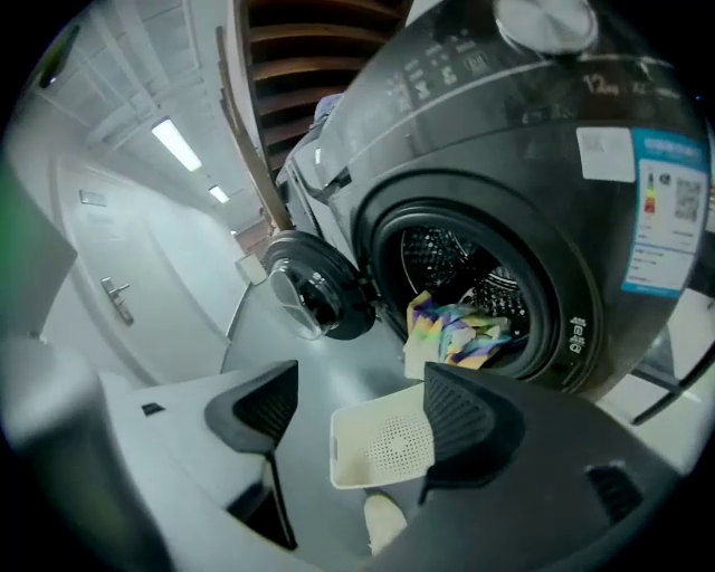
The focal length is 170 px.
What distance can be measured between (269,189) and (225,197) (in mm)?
3098

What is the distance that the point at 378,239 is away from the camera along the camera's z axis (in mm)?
332

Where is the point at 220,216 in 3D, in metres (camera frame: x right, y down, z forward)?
(-3.842, -1.844, 3.733)

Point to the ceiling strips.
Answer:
(177, 145)

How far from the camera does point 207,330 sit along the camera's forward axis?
1.328m

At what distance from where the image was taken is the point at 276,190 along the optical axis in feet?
4.783

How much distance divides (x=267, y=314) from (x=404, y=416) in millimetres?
1956

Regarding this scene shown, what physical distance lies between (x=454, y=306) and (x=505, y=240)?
0.281m

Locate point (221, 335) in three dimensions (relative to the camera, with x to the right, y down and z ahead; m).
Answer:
(-1.532, 0.601, 1.532)

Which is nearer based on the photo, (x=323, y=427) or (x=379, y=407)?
(x=379, y=407)

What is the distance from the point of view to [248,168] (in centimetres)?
125.0

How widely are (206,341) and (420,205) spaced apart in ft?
6.391

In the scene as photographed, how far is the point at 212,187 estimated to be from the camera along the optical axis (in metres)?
2.486

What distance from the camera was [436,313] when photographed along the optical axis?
39.8 cm

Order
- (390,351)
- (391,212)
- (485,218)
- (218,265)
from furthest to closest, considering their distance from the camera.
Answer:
(218,265)
(390,351)
(391,212)
(485,218)

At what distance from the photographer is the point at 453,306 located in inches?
14.92

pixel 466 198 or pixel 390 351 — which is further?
pixel 390 351

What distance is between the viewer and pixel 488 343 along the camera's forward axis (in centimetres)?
28.2
